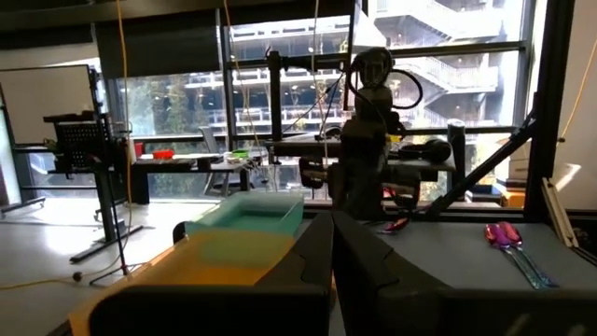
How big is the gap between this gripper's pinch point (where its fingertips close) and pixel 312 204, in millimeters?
699

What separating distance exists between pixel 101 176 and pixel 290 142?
2.067 m

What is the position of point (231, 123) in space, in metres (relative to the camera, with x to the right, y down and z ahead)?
(-0.797, -0.544, 3.466)

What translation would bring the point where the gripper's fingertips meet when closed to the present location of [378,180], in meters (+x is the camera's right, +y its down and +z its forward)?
(0.102, -0.005, 0.331)

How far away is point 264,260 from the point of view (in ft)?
1.651

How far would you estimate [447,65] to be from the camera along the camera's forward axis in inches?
117.42

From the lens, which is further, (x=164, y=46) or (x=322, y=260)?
(x=164, y=46)

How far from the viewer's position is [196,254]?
538 mm

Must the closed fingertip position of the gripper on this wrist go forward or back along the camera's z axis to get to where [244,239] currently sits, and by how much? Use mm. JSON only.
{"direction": "forward", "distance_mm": 400}

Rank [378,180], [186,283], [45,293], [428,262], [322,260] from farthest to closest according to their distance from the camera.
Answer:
[45,293], [428,262], [186,283], [378,180], [322,260]

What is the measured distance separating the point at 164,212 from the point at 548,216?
3.441 meters

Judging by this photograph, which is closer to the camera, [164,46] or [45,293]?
[45,293]

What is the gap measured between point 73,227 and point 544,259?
3.893 m

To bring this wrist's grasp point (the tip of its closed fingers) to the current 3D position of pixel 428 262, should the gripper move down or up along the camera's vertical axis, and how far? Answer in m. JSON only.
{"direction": "down", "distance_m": 0.140}

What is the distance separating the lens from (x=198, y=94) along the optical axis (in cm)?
345.0

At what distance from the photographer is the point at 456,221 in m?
0.689

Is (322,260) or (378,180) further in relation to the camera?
(378,180)

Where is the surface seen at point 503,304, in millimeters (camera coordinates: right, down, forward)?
(24, 16, 35)

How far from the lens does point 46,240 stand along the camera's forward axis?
9.358ft

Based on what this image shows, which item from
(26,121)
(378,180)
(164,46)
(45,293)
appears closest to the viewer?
(378,180)

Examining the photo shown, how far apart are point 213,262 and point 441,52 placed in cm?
317.4

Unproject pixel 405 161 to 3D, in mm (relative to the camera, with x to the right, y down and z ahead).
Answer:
(396, -38, 1149)

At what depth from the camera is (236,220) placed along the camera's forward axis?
0.751 meters

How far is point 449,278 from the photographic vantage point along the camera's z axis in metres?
0.471

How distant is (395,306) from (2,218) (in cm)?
479.6

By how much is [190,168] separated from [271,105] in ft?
3.549

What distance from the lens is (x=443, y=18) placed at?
287.7 centimetres
